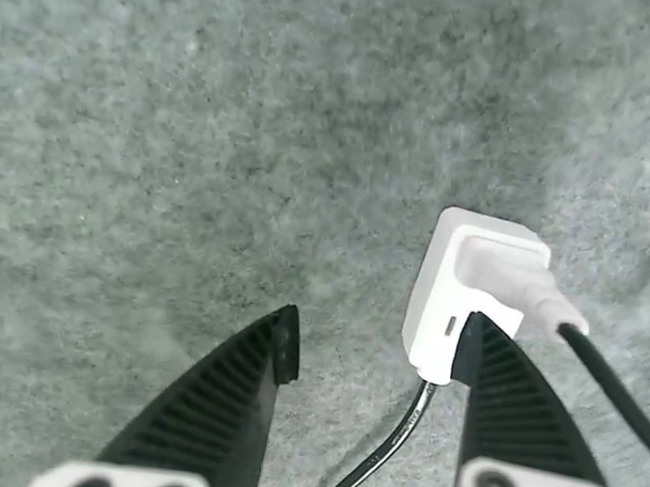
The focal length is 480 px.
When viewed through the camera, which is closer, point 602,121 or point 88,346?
point 602,121

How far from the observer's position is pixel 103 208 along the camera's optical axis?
0.15 meters

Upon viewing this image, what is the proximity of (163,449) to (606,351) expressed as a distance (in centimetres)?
15.5

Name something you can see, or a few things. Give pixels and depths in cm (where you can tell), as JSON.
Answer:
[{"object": "seated plug", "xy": [506, 272], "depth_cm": 12.1}, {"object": "black cable", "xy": [614, 390]}]

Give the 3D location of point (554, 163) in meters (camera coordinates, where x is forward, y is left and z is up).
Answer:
(0.146, -0.069, 0.024)

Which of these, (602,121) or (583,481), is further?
(602,121)

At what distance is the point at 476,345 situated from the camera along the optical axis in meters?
0.11

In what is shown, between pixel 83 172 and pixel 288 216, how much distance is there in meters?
0.06

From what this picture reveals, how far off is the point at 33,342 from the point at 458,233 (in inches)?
5.86

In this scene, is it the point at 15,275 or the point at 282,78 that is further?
the point at 15,275

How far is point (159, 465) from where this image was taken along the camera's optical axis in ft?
0.26

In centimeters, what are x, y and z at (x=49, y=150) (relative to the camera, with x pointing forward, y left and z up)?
(14.5, 8.2, 2.8)

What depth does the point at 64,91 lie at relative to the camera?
0.14 m

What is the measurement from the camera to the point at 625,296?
0.16 meters

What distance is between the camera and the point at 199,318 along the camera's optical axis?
0.549 feet

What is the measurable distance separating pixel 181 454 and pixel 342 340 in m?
0.09

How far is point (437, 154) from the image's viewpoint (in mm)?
145

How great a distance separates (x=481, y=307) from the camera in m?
0.14
